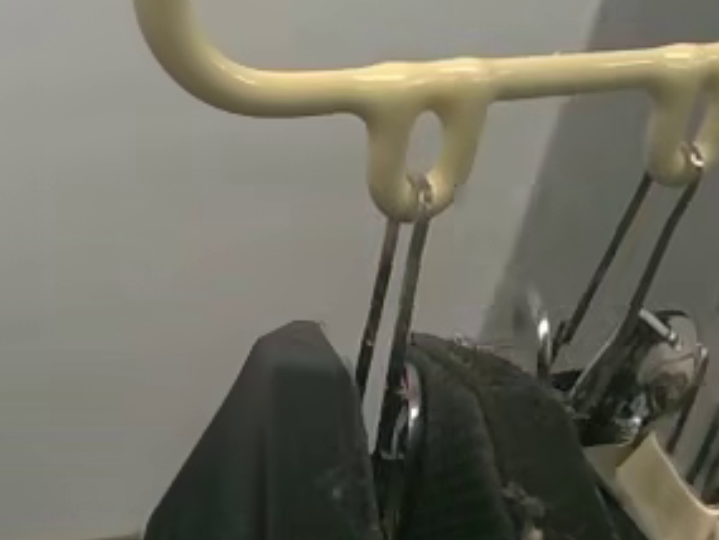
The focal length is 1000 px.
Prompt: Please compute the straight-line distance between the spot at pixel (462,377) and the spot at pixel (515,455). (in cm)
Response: Best guess: 1.3 centimetres.

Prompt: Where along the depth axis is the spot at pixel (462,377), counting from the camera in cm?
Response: 8.6 centimetres, roughly.

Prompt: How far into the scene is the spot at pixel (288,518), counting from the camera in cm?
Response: 6.8 centimetres, roughly.

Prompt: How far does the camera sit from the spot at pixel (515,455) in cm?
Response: Roughly 7.5 centimetres.

